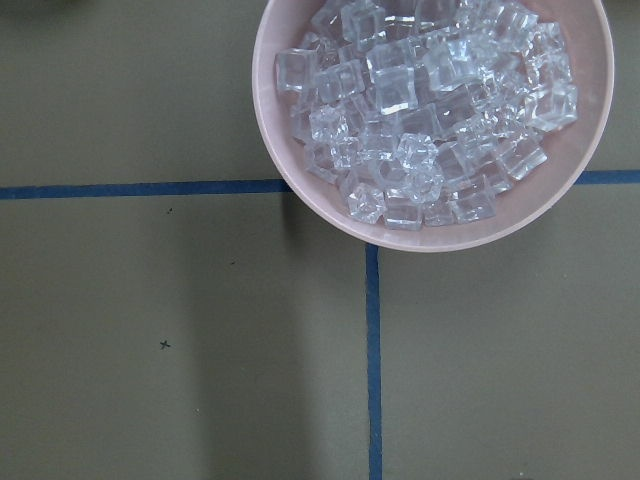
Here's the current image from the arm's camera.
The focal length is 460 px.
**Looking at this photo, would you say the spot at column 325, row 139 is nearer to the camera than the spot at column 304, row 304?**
Yes.

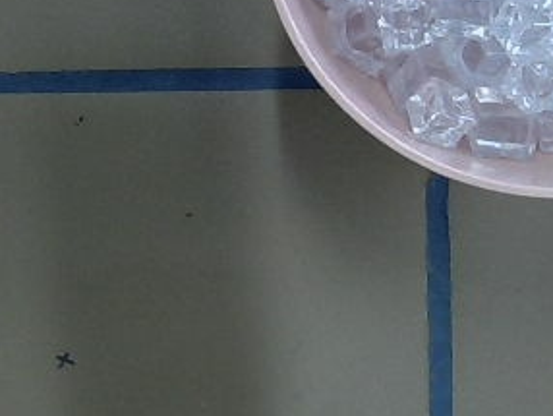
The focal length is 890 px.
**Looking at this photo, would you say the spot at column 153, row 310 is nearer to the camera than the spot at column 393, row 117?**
No.

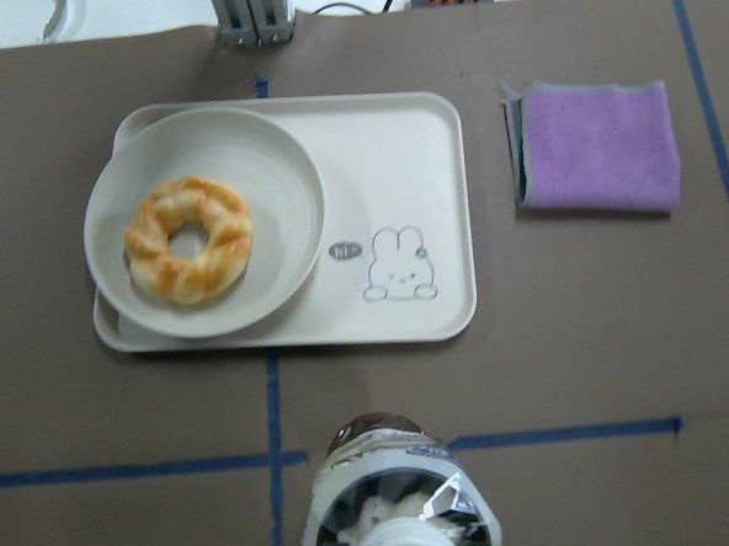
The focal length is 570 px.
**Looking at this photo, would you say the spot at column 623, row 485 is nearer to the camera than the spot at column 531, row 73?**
Yes.

